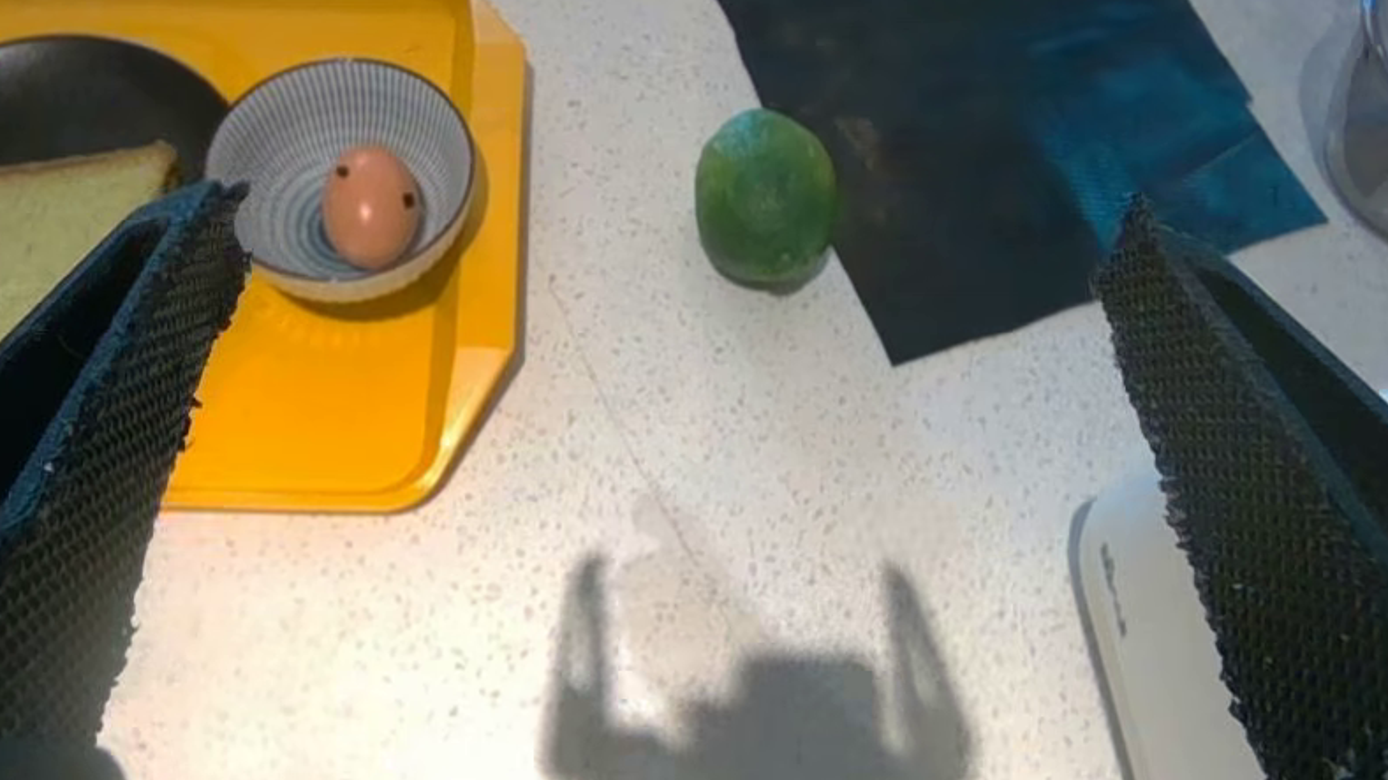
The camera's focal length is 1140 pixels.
A guess about which side of the lime the egg at 370,205 is on turned out incorrect. Which side was guessed, right or left? Answer: Right.
If the photo were cut vertically halfway between the egg at 370,205 and the lime, would the lime be on the left or right piece? Answer: Right.
